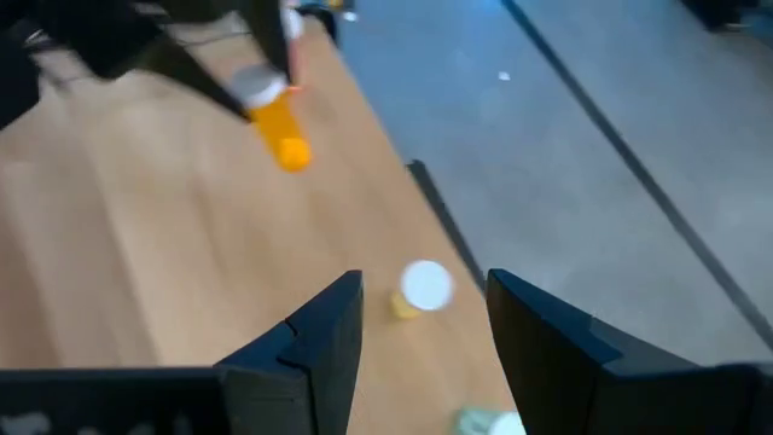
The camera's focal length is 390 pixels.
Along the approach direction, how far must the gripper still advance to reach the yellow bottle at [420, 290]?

8.0 cm more.

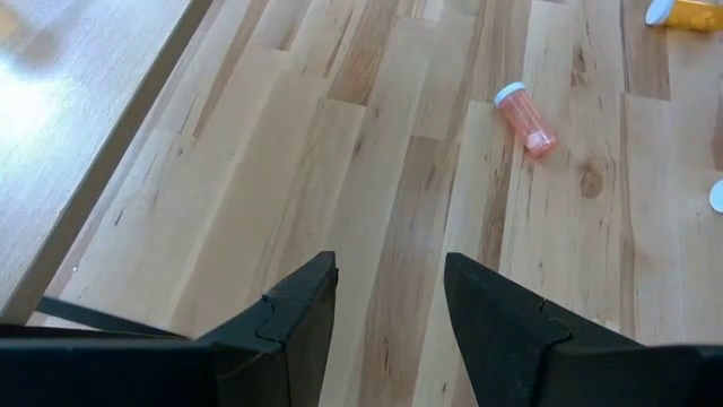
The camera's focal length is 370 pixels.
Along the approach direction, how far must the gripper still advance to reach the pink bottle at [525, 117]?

21.3 cm more.

